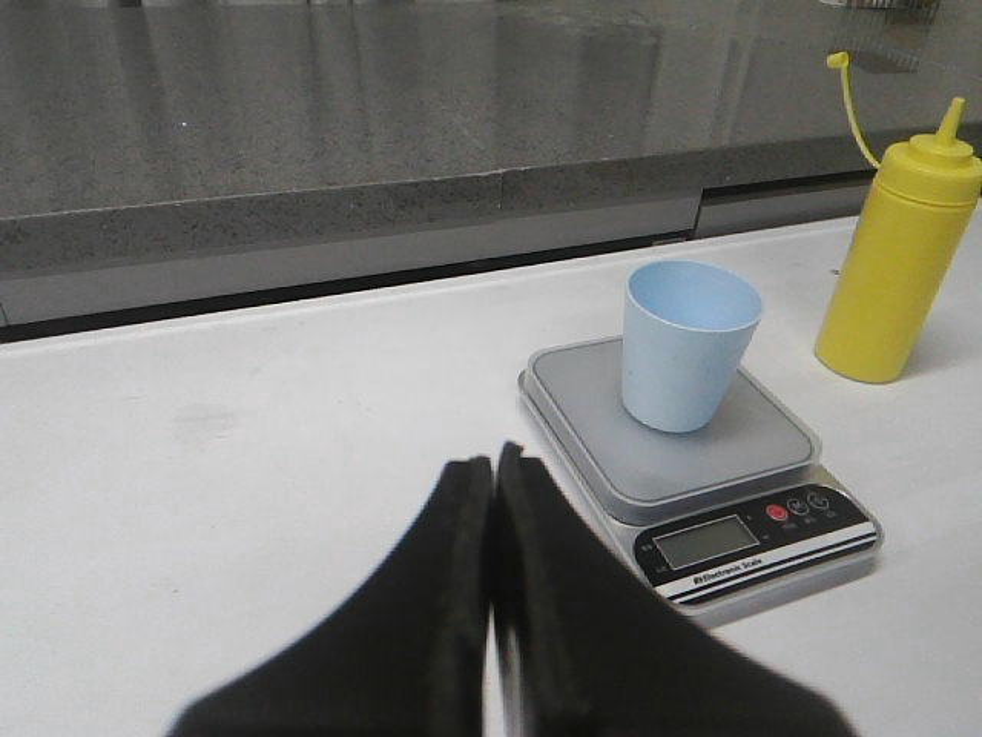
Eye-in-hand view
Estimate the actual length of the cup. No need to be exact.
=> Around 4 inches
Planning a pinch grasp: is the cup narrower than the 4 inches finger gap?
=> Yes
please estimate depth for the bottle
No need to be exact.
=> Around 19 inches
